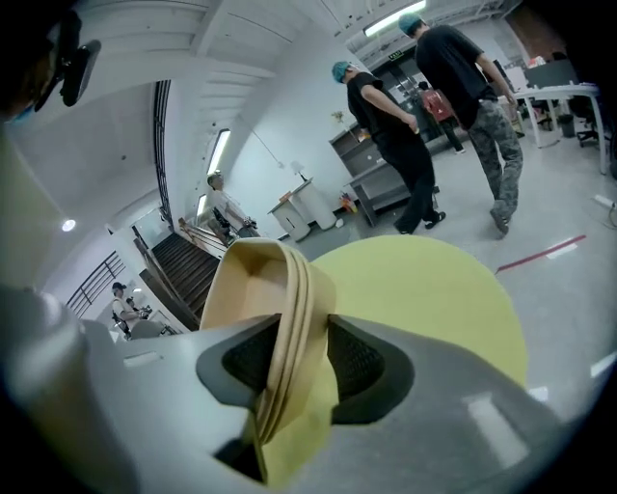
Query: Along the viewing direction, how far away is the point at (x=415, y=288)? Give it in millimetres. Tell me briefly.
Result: The distance between the lens and the point at (x=415, y=288) is 187 millimetres.
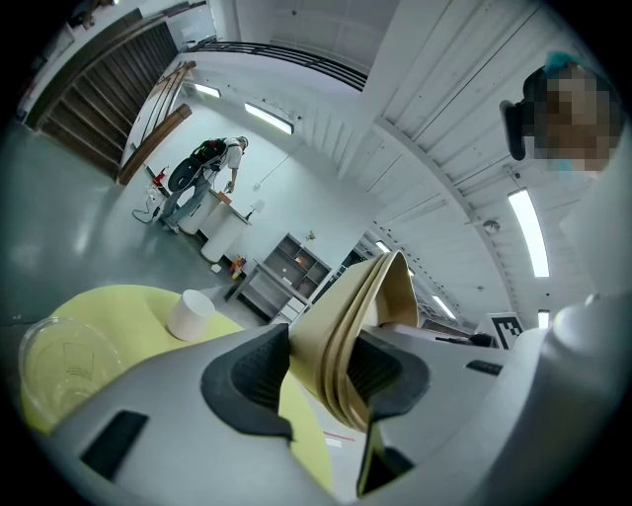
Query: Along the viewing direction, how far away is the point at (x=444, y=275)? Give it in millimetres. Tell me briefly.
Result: The distance between the lens and the point at (x=444, y=275) is 2711 millimetres.
